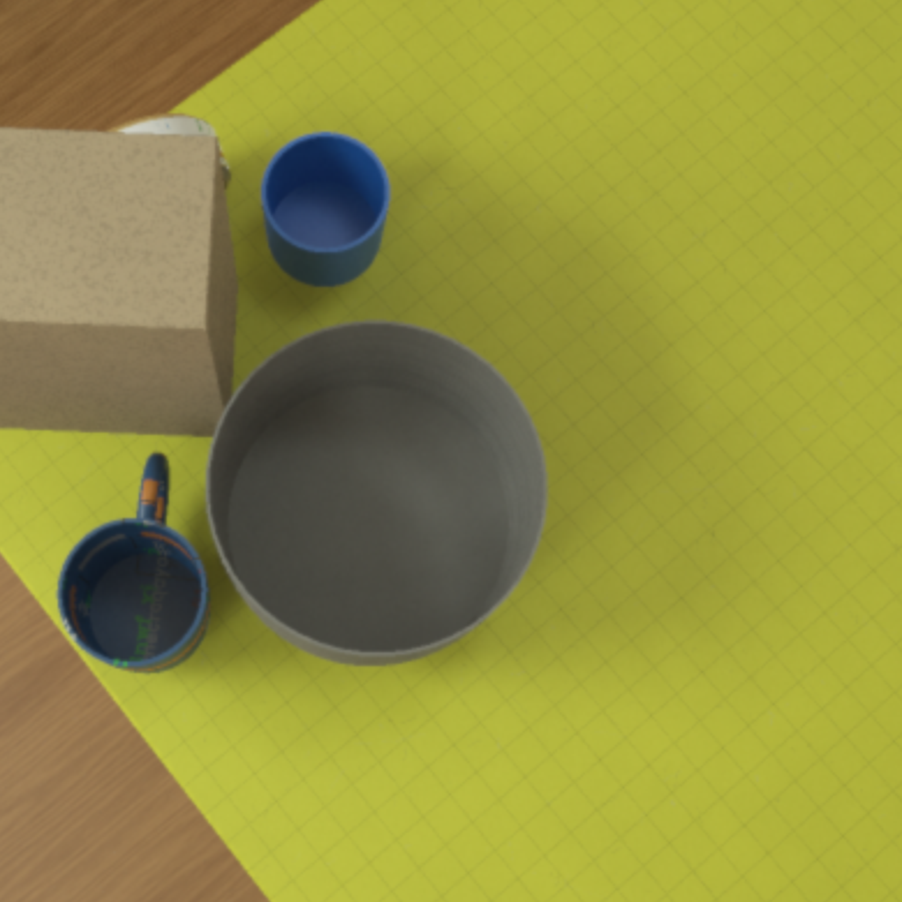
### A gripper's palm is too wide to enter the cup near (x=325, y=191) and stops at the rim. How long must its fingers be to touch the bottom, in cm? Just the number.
5.8

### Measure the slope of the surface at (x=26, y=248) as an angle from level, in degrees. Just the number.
0

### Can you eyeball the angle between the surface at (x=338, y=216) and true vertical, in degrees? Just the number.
90

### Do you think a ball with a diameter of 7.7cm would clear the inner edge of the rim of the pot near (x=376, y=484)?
yes

